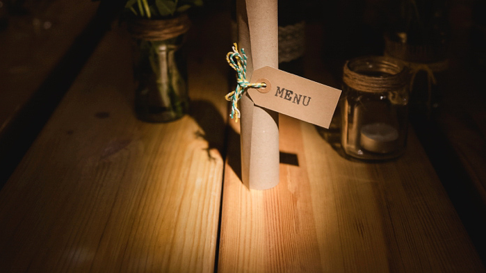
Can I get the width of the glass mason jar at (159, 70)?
Around 0.057 m, I'd say.
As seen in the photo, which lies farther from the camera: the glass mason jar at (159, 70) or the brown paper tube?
The glass mason jar is deeper.
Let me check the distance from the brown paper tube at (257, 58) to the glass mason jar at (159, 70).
About 0.178 m apart.
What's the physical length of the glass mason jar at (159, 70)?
I'd put the glass mason jar at (159, 70) at 0.111 m.
